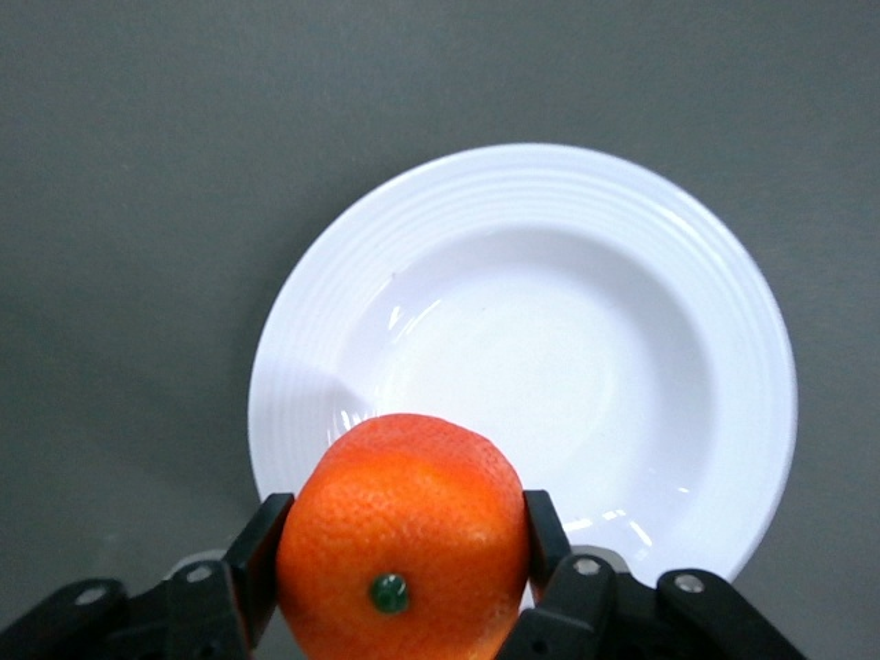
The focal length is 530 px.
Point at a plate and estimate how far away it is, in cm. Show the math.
Pixel: (542, 296)
Endpoints: (281, 290), (795, 406)
Size in pixels = sqrt((795 - 281)**2 + (406 - 290)**2) = 527 px
Actual size ~ 21.3 cm
Depth = focal length * actual size / size in pixels = 530 * 21.3 / 527 = 21.4 cm
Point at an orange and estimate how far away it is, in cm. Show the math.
Pixel: (404, 525)
Endpoints: (282, 536), (527, 536)
Size in pixels = 527 - 282 = 245 px
Actual size ~ 6.0 cm
Depth = focal length * actual size / size in pixels = 530 * 6.0 / 245 = 13.0 cm
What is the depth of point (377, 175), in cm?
23.4
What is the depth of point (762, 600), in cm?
26.2
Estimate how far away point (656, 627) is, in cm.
10.1
